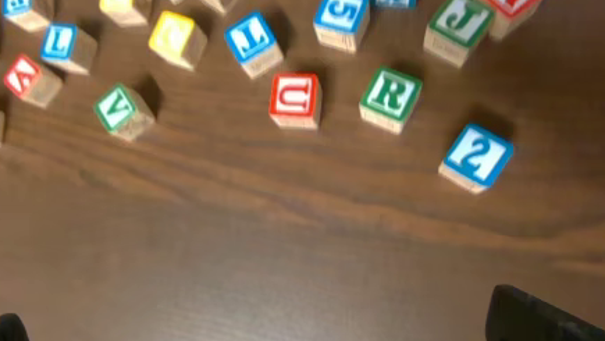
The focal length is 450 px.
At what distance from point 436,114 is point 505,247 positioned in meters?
0.095

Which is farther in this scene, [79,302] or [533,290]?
[79,302]

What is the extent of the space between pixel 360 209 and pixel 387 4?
149 millimetres

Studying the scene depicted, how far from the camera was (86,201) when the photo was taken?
14.00 inches

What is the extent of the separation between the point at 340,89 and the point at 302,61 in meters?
0.036

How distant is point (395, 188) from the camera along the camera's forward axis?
317 millimetres

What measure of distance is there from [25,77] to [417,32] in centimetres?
31.2

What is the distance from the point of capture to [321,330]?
1.019ft

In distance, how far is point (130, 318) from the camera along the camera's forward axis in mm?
334

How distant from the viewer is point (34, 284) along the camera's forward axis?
0.353m

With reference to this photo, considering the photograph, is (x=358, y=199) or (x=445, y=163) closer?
(x=445, y=163)

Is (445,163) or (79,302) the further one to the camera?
(79,302)

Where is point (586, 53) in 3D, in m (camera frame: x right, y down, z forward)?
(0.178, -0.074, 0.311)

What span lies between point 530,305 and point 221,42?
1.037 ft

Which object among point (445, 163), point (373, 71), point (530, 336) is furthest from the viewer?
point (373, 71)

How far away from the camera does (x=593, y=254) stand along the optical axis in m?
0.293

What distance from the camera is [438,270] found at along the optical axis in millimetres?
305

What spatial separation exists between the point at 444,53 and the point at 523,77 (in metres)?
0.052

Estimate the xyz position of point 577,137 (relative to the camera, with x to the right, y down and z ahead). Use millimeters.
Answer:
(169, -21, 304)

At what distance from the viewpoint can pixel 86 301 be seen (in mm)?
342

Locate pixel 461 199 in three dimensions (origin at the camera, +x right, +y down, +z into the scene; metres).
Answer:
(0.101, 0.019, 0.309)

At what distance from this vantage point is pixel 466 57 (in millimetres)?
305

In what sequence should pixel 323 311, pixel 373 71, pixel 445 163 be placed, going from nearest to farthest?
pixel 445 163
pixel 323 311
pixel 373 71
